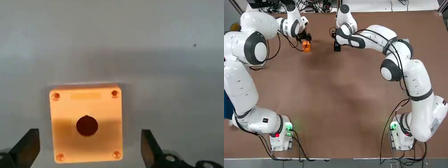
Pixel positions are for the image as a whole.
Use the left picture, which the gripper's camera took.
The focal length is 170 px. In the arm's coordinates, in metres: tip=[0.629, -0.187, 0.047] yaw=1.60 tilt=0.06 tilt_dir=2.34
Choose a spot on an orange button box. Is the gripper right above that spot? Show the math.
Orange button box: at (85, 123)
Where the gripper would land: (91, 124)
Offset right in the image ≈ -0.006 m
Offset up in the image ≈ 0.001 m
Image right, in the arm's axes = (cos(yaw), sin(yaw)) = (cos(1.60), sin(1.60)) = (-0.029, 1.000)
Image up, in the arm's axes = (-sin(yaw), cos(yaw)) = (-1.000, -0.029)
Move = offset right * image right + offset up * image up = -0.006 * (-0.029, 1.000) + 0.001 * (-1.000, -0.029) = (-0.001, -0.006) m
Target = tip + move = (0.629, -0.187) + (-0.001, -0.006) = (0.628, -0.193) m
Distance to move = sqrt((-0.001)^2 + (-0.006)^2) = 0.006 m
Lined up (within 0.02 m)? 0.006 < 0.02, so yes
